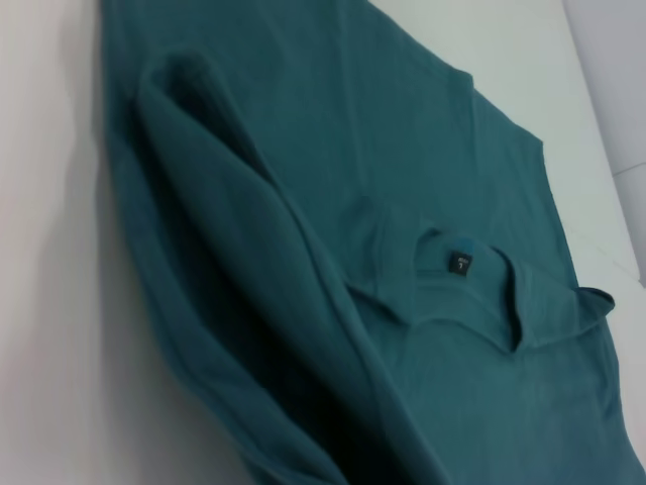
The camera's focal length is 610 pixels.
Q1. Which sits closer to the camera, the label at [459, 265] or point [110, 467], in this frame?
A1. Point [110, 467]

Q2. Is point [531, 18] less than 200 cm away from where the picture was taken? Return a boolean.
A2. True

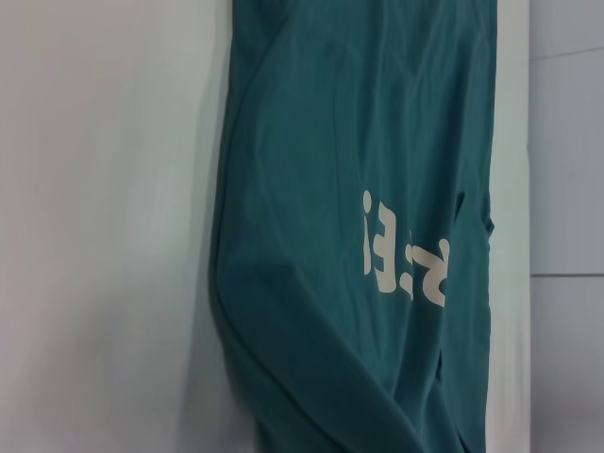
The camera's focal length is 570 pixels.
Q3. Which sits closer to the camera, point [137, 297] or the shirt at [330, 142], in this frame?
A3. Point [137, 297]

Q4. Is point [252, 223] less than 14 cm away from where the picture was taken? Return a boolean.
A4. False

